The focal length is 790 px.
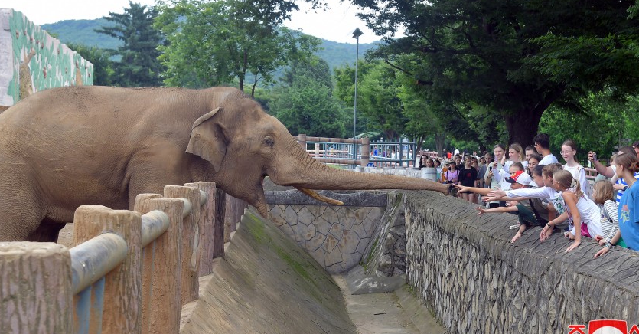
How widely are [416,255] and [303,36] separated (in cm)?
2847

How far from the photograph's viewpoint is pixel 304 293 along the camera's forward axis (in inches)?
471

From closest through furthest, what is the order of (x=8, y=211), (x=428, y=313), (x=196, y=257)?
1. (x=196, y=257)
2. (x=8, y=211)
3. (x=428, y=313)

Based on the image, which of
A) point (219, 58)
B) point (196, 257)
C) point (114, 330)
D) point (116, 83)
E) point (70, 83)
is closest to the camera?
point (114, 330)

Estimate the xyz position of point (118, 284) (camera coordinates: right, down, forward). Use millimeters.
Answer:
(-769, 449, 3028)

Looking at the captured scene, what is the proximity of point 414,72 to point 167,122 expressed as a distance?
1351cm

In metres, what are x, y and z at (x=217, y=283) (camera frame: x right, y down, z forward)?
(-0.94, 1.07, 7.28)

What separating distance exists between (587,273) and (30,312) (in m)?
4.38

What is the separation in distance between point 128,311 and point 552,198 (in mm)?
4620

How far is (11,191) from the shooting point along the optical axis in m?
7.18

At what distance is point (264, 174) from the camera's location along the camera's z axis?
8.72 metres

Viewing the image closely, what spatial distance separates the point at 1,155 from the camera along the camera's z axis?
7.15 metres

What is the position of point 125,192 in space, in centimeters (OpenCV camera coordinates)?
(-189, 25, 773)

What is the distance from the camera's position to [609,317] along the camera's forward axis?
16.4ft

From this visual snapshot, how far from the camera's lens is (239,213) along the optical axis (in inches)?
545

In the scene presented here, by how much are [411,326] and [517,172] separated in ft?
16.4

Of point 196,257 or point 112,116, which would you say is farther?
point 112,116

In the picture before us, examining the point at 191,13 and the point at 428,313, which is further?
the point at 191,13

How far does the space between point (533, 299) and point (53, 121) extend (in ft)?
15.3

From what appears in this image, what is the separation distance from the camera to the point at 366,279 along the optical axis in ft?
55.1

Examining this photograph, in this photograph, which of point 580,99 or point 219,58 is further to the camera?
point 219,58

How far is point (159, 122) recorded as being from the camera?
25.4ft

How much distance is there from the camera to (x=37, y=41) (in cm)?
1912
